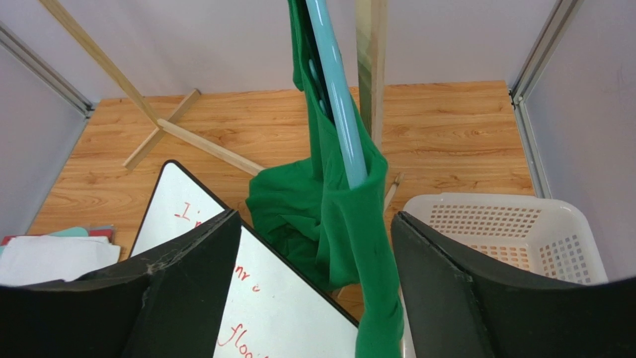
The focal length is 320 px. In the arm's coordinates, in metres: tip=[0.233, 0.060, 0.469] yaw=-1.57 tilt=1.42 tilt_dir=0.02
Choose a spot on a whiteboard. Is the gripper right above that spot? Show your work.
Whiteboard: at (283, 321)
Spot straight below the gripper: (357, 325)
Offset right in the image ≈ -0.090 m
Offset up in the image ≈ -0.010 m
Image right, in the arm's axes = (cos(yaw), sin(yaw)) = (cos(-1.57), sin(-1.57)) = (0.001, -1.000)
Image up, in the arm's axes = (-sin(yaw), cos(yaw)) = (1.000, 0.001)
Move = offset right × image right + offset up × image up = -0.090 × (0.001, -1.000) + (-0.010) × (1.000, 0.001) = (-0.010, 0.090) m
Goal = tip + move = (0.233, 0.060) + (-0.010, 0.090) = (0.223, 0.150) m
Distance to move = √((-0.010)² + 0.090²) = 0.091 m
Lined up (within 0.02 m)? 0.091 ≥ 0.02, so no
